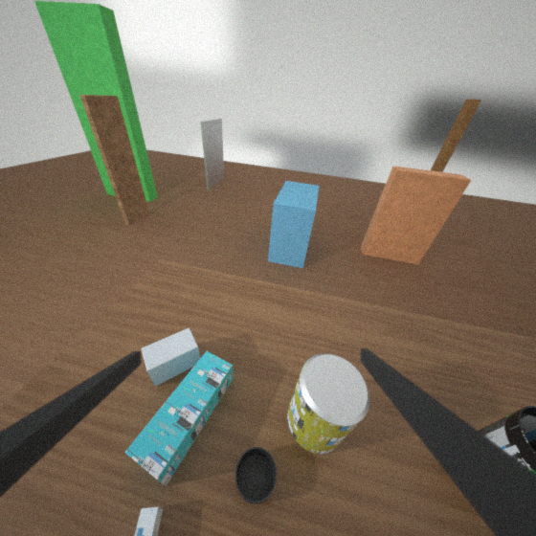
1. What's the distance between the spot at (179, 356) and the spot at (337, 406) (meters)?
0.217
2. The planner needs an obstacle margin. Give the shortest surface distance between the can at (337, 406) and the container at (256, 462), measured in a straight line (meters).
0.038
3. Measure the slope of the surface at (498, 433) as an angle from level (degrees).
89
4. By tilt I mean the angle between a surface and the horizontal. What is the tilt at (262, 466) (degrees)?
1
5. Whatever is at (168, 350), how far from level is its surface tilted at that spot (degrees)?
0
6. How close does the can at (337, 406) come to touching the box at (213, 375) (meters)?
0.091
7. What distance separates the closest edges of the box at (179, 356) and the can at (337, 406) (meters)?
0.149
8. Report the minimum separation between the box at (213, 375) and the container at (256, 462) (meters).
0.061
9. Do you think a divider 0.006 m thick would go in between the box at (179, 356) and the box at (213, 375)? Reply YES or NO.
YES.
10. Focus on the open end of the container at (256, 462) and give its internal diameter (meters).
0.042
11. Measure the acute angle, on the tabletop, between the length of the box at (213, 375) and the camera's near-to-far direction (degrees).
23
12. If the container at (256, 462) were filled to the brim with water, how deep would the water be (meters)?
0.021
